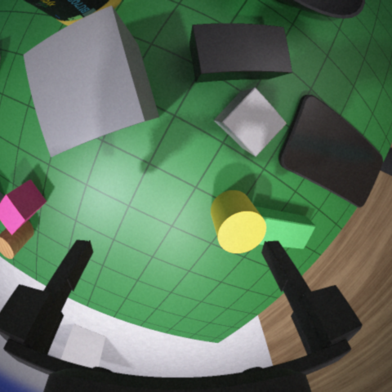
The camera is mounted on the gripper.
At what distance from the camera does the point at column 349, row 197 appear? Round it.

Approximately 0.18 m

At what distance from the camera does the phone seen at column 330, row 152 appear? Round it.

Approximately 0.15 m

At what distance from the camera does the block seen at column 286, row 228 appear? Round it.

Approximately 0.17 m

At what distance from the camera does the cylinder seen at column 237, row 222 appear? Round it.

Approximately 0.14 m

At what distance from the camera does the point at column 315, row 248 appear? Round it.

Approximately 0.21 m

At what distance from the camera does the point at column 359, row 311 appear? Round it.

Approximately 0.22 m

